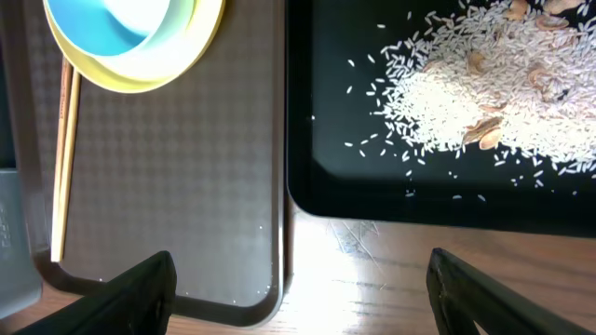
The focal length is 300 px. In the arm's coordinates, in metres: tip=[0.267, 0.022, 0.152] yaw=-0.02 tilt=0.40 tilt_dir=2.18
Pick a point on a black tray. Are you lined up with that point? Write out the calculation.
Black tray: pixel (345, 185)
Going straight down, the gripper lands at: (343, 187)
Offset right in the picture: about 0.001 m
Offset up in the picture: about 0.002 m
Picture right, in the arm's axes = (cos(yaw), sin(yaw)) = (cos(-0.02), sin(-0.02)) = (1.000, -0.020)
Picture up, in the arm's axes = (-sin(yaw), cos(yaw)) = (0.020, 1.000)
Move = offset right * picture right + offset up * picture up = 0.001 * (1.000, -0.020) + 0.002 * (0.020, 1.000) = (0.001, 0.002) m
Target = tip + move = (0.267, 0.022) + (0.001, 0.002) = (0.268, 0.024) m
Distance to move = sqrt(0.001^2 + 0.002^2) = 0.002 m
Lined up (within 0.02 m)? 0.002 < 0.02, so yes
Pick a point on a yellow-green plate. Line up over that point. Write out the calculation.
Yellow-green plate: pixel (98, 70)
Going straight down, the gripper lands at: (343, 187)
Offset right in the picture: about -0.231 m
Offset up in the picture: about 0.105 m
Picture right, in the arm's axes = (cos(yaw), sin(yaw)) = (cos(-0.02), sin(-0.02)) = (1.000, -0.020)
Picture up, in the arm's axes = (-sin(yaw), cos(yaw)) = (0.020, 1.000)
Move = offset right * picture right + offset up * picture up = -0.231 * (1.000, -0.020) + 0.105 * (0.020, 1.000) = (-0.229, 0.110) m
Target = tip + move = (0.267, 0.022) + (-0.229, 0.110) = (0.038, 0.132) m
Distance to move = sqrt((-0.229)^2 + 0.110^2) = 0.254 m
Lined up already (within 0.02 m)? 0.254 >= 0.02, so no
